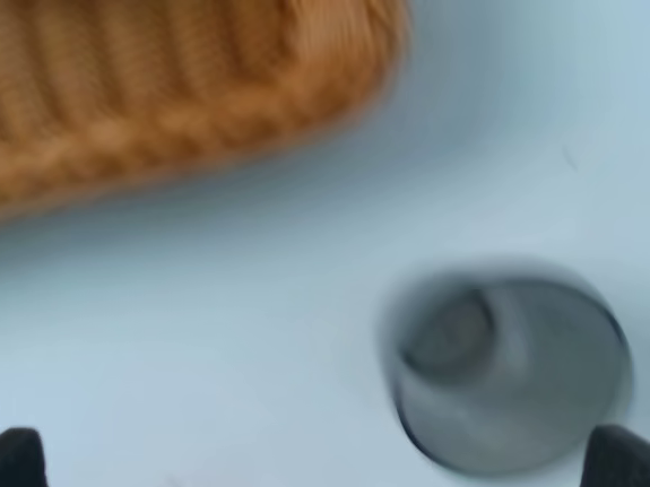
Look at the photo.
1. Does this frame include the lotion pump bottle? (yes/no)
No.
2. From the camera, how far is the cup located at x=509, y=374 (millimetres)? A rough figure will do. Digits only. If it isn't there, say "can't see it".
302
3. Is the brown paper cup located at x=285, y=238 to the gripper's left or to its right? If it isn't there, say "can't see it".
can't see it
